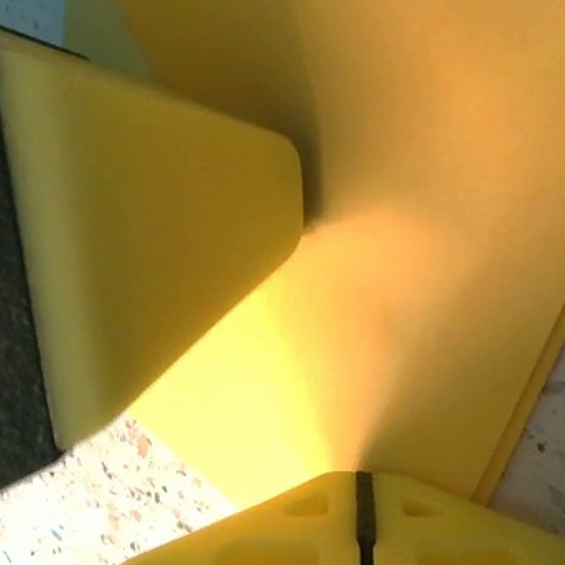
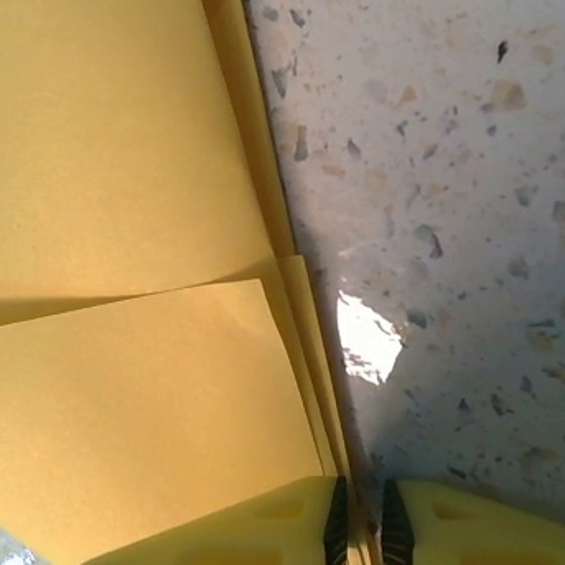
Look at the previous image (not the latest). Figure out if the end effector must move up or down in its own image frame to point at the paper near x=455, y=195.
Up

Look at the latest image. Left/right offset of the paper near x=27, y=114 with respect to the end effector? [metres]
0.049 metres to the left

